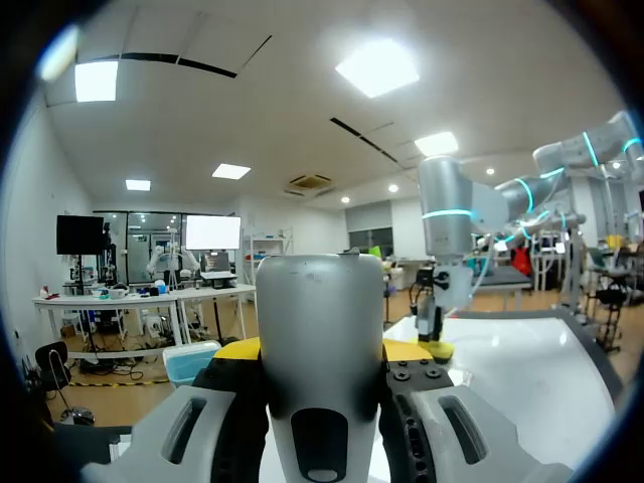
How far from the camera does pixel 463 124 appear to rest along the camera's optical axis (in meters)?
2.068

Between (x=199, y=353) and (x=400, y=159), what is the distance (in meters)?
3.874

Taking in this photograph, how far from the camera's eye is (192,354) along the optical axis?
1.191 m

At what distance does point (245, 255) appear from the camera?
4674 mm

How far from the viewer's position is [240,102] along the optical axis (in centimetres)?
174.2

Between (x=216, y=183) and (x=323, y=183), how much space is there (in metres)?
2.307

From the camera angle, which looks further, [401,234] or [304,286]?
[401,234]

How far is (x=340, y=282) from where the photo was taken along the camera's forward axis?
0.243 feet

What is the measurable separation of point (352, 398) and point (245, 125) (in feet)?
9.325

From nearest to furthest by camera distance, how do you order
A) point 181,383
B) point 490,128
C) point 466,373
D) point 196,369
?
point 466,373 < point 181,383 < point 196,369 < point 490,128

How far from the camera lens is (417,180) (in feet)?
13.823

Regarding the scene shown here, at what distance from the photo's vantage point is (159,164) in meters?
2.561

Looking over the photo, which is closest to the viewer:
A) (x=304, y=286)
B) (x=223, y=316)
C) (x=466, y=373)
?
(x=304, y=286)

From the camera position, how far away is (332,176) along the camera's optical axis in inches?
162.08

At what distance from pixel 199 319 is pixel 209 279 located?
1.377m

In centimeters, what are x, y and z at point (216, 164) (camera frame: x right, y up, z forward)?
(-188.4, 144.6, 309.2)

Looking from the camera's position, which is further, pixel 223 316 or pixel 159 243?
pixel 159 243

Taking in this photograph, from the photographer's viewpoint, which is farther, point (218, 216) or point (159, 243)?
point (159, 243)

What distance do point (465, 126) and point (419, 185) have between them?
2.881 m

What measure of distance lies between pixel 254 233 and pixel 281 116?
3167 millimetres

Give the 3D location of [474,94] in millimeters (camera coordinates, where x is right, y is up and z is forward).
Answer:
(1627, 1713, 1441)

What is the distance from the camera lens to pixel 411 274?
5.330 meters

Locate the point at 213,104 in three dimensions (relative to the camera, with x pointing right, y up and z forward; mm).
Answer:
(-1216, 1557, 1654)
